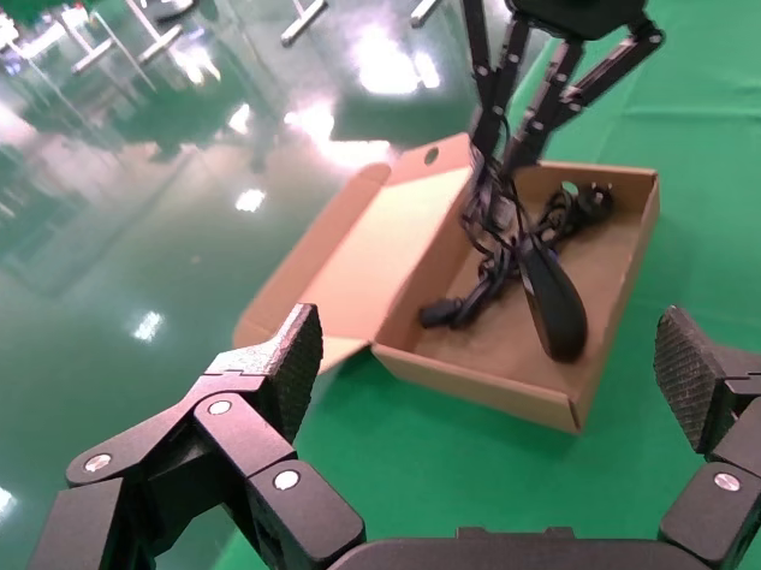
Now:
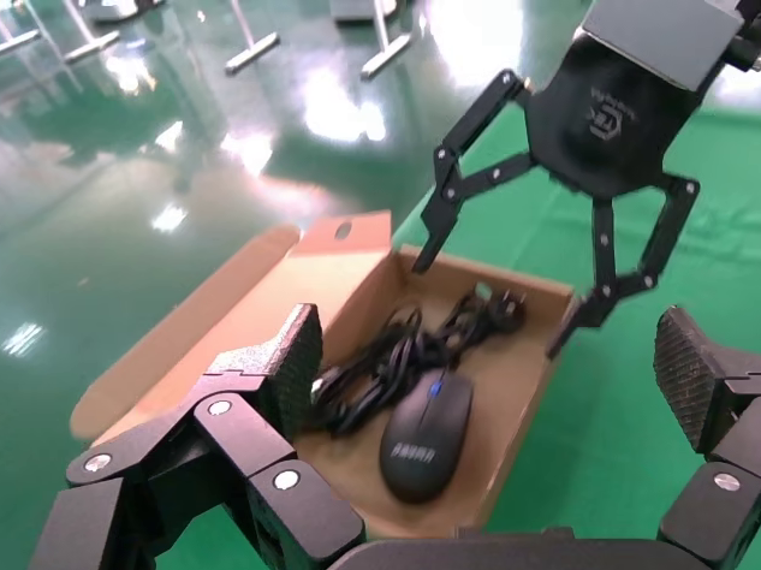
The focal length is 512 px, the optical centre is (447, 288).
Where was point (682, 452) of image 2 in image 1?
out of view
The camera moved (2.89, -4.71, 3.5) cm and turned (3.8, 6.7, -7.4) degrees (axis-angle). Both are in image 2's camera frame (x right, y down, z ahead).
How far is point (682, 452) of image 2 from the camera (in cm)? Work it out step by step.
Match in image 1: out of view, so can't triangulate
Depth by eye ~ 34.8 cm
